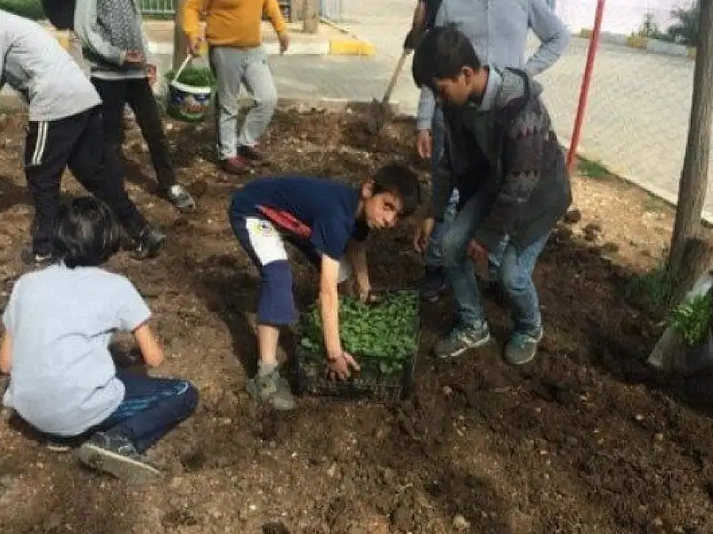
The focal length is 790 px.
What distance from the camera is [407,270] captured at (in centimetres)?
448

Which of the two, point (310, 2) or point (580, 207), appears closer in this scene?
point (580, 207)

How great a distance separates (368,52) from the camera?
1294cm

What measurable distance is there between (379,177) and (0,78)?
7.24ft

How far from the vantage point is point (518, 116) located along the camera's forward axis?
288 cm

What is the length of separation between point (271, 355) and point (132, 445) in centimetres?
68

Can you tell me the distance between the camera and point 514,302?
3.44 metres

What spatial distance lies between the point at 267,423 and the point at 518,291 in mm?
1202

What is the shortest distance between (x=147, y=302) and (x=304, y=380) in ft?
3.85

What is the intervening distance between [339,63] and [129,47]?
7.56 meters

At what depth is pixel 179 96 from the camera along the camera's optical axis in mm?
5707

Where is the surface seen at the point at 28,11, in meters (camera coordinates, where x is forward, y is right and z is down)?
(14.07, -5.87, -4.59)

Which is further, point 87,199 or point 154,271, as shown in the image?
point 154,271

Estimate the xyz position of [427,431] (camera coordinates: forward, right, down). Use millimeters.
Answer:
(3074, 277, 643)

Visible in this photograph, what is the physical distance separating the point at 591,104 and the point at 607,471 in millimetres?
7052

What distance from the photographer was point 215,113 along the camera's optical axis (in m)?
6.71

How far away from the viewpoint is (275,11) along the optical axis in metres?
5.89

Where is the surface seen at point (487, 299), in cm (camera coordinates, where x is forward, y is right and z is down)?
(419, 70, 17)

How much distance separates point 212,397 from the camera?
10.7 feet

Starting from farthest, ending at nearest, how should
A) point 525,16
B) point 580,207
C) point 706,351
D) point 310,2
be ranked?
point 310,2, point 580,207, point 525,16, point 706,351

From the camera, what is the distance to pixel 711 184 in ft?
21.3

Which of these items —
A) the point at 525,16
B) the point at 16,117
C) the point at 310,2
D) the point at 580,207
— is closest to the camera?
the point at 525,16
